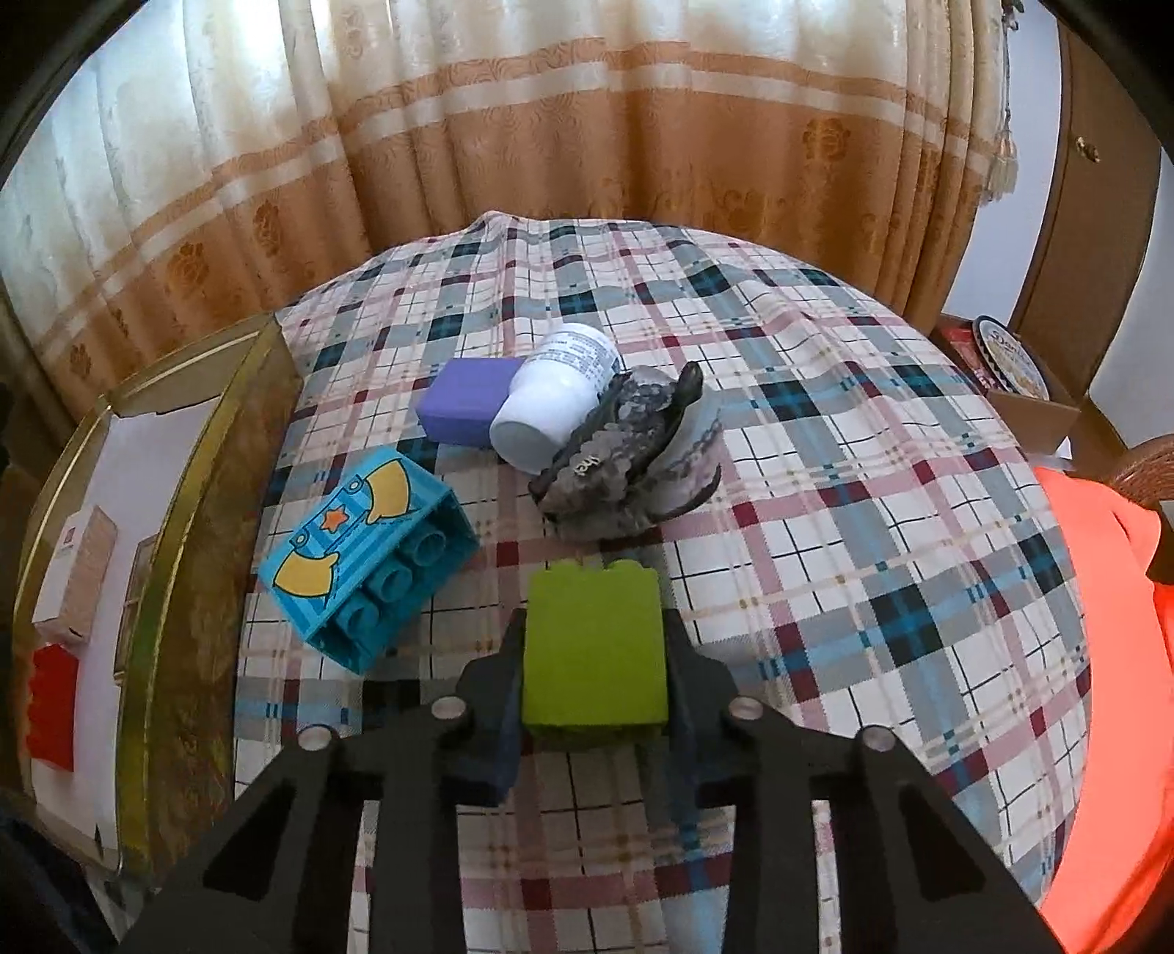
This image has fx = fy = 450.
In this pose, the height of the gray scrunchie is 3.9 cm.
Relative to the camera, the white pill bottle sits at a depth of 15.2 cm.
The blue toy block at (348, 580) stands 3.1 cm high.
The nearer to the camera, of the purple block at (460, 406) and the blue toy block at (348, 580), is the blue toy block.
